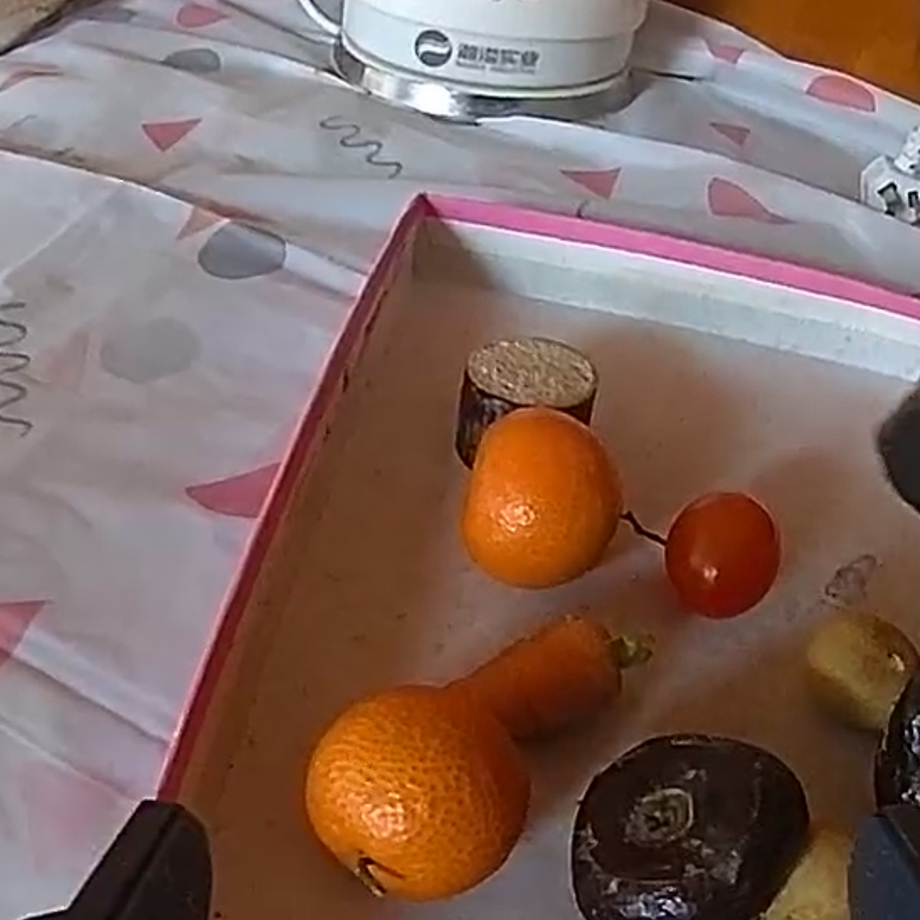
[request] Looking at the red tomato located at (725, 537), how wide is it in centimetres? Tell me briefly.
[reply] Looks like 2.7 cm.
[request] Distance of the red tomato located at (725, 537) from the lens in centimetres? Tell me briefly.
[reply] Approximately 23.6 cm.
